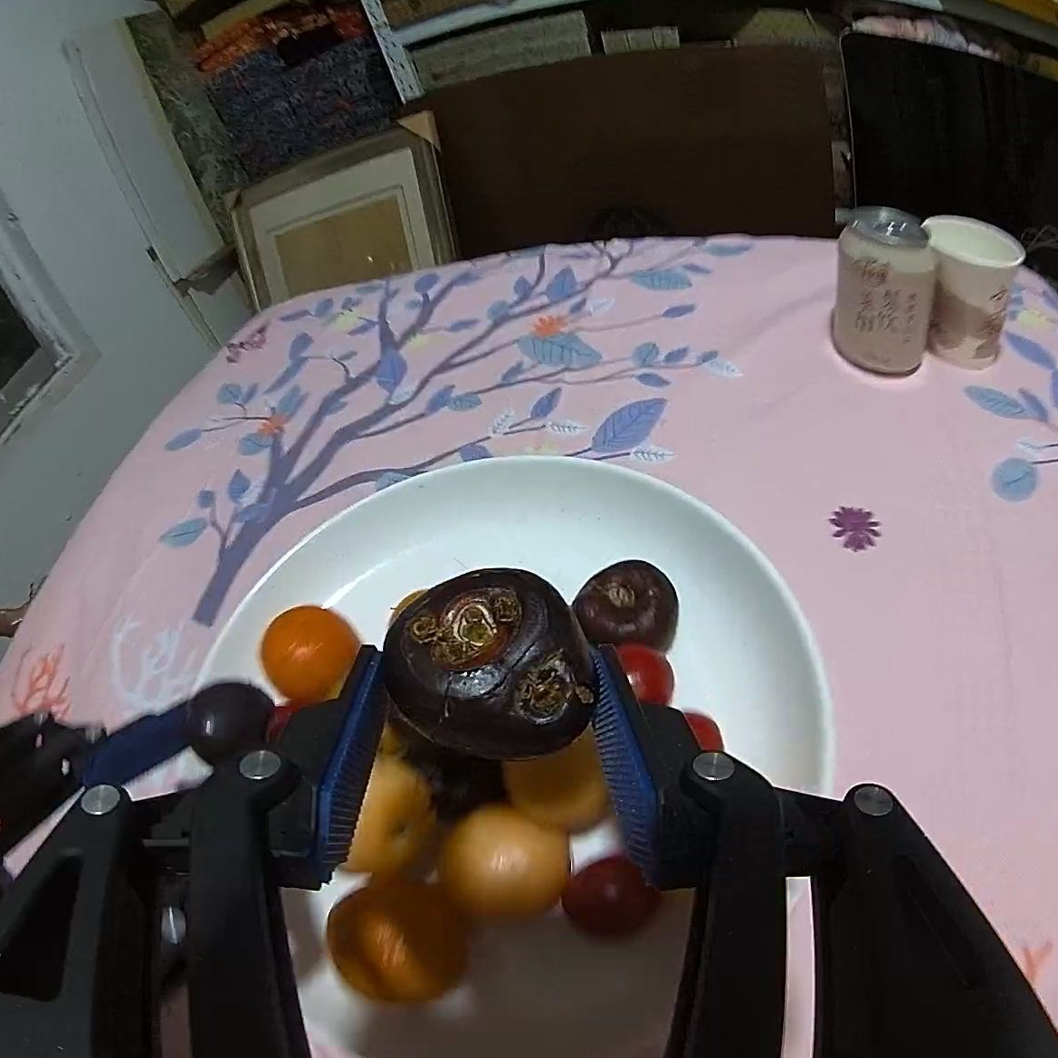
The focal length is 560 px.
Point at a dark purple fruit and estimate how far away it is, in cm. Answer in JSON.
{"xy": [488, 655], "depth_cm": 10.8}
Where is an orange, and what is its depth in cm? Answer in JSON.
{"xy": [307, 647], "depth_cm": 21.3}
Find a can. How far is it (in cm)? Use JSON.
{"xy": [885, 259], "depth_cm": 22.5}
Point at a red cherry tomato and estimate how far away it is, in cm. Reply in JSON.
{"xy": [609, 900], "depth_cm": 13.4}
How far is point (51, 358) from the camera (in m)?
1.029
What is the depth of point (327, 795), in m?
0.074
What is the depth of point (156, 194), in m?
1.089
